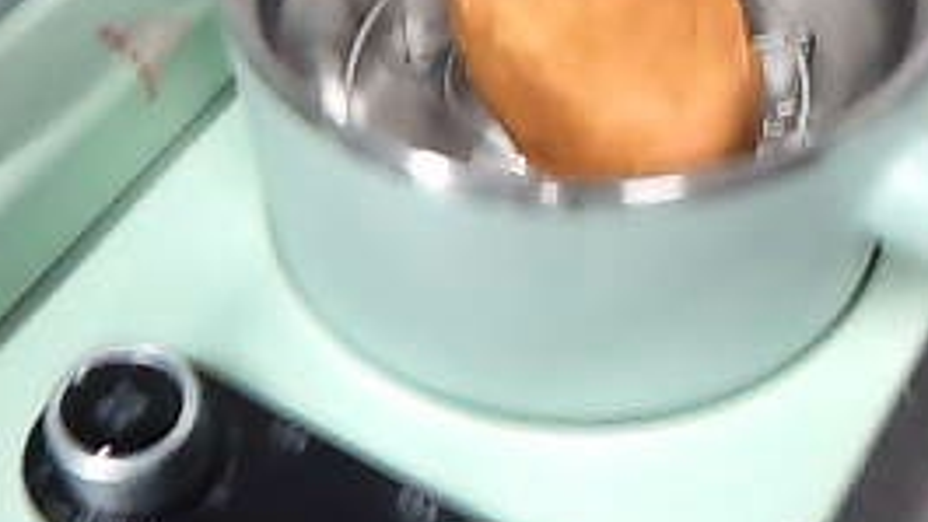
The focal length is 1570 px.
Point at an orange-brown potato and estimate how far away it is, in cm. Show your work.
Location: (600, 29)
Opposite edges: (458, 37), (740, 6)
Size in the image = √((740 - 458)² + (37 - 6)²) = 284 px
Real size ≈ 5.9 cm
Distance = focal length · real size / size in the image = 1570 · 5.9 / 284 = 32.6 cm
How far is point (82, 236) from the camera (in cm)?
38.7
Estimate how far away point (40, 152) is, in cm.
36.5
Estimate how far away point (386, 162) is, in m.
0.295
